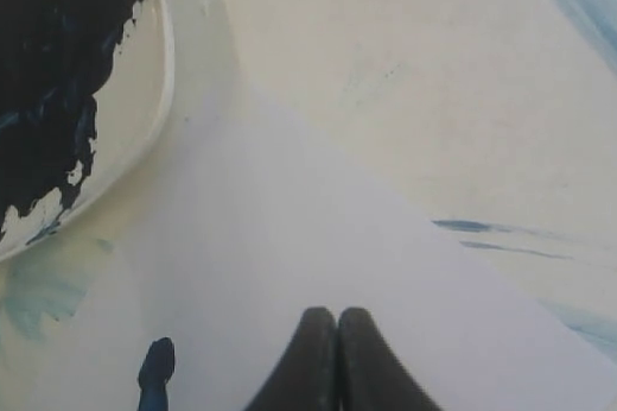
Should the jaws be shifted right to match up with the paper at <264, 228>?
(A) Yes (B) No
(B) No
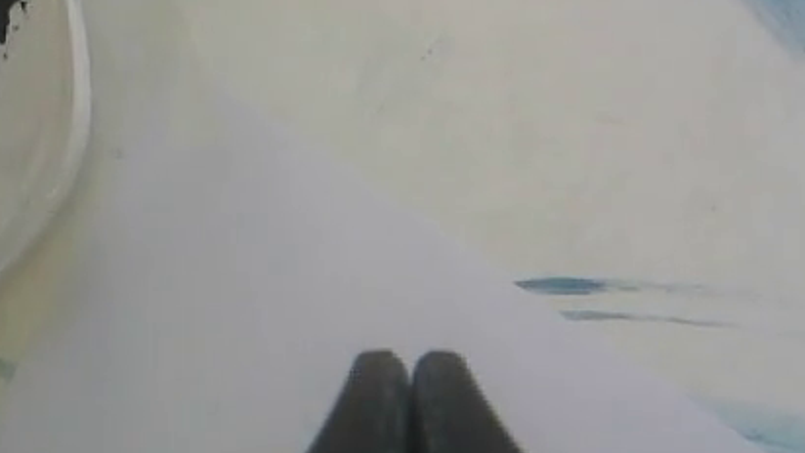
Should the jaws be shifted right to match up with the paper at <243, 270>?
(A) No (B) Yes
(A) No
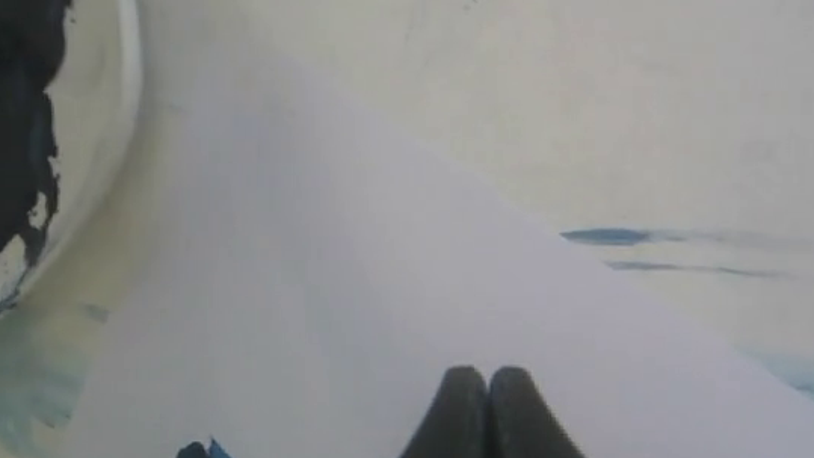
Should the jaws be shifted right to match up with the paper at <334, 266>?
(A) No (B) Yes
(A) No
